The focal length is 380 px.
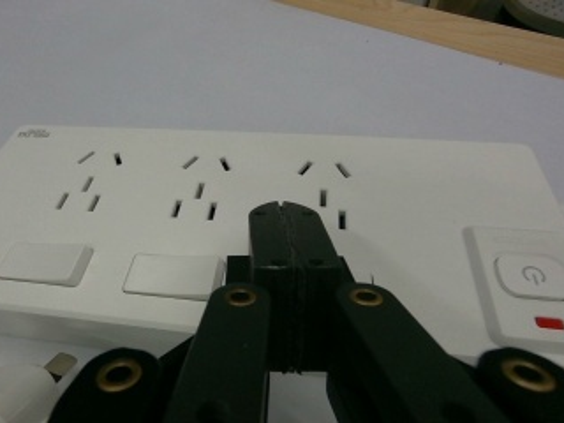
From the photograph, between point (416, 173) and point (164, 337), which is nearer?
point (164, 337)

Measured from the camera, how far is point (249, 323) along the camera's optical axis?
64mm

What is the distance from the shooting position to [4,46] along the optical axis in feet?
0.86

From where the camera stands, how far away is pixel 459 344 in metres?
0.10

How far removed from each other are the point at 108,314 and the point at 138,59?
0.19 metres

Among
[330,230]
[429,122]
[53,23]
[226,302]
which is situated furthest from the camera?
[53,23]

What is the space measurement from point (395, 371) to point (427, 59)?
0.739ft

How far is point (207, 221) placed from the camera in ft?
0.42

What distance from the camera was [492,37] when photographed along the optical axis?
29.1 centimetres

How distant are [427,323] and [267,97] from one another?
150 millimetres

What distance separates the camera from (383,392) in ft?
0.17

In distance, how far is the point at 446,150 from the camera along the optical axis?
5.85 inches

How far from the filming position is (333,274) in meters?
0.07

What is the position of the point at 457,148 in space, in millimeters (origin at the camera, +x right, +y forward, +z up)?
(65, 149, 23)

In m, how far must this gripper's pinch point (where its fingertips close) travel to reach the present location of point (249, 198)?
0.03

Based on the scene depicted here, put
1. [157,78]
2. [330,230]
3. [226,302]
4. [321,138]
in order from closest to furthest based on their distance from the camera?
1. [226,302]
2. [330,230]
3. [321,138]
4. [157,78]

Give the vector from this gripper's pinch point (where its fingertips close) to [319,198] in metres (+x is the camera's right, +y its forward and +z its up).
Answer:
(0.014, 0.022, 0.011)

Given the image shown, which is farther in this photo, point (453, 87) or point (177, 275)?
point (453, 87)

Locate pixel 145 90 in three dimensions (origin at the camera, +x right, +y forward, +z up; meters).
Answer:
(-0.081, 0.220, 0.072)

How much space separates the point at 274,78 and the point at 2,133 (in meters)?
0.16

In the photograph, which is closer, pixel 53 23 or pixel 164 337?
pixel 164 337

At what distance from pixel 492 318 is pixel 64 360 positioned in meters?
0.13

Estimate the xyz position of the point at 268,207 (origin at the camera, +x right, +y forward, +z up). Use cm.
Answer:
(-0.4, 11.3, 0.1)

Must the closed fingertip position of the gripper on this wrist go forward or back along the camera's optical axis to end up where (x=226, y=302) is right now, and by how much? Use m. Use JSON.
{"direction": "back", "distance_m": 0.043}

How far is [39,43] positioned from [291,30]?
0.18 metres

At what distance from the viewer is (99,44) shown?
25.8 centimetres

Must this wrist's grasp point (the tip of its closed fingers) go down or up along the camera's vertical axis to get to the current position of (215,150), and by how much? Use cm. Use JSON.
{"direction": "up", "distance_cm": 3.0}
